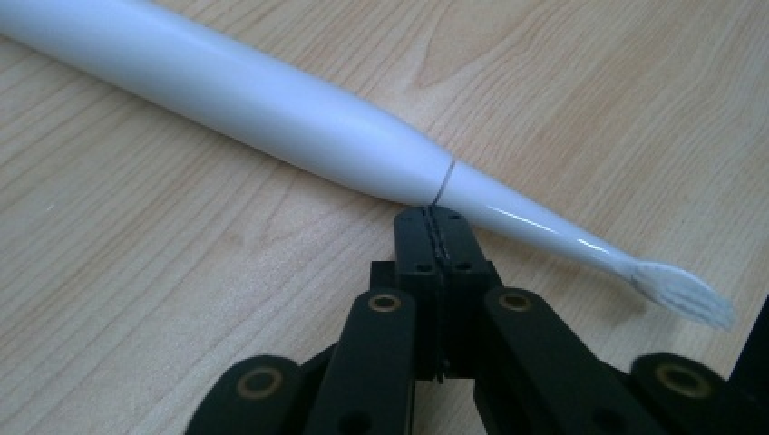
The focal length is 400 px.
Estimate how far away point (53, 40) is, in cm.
10.6
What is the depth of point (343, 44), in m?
0.13
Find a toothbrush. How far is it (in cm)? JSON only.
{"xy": [136, 46], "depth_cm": 10.2}
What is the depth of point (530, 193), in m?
0.12
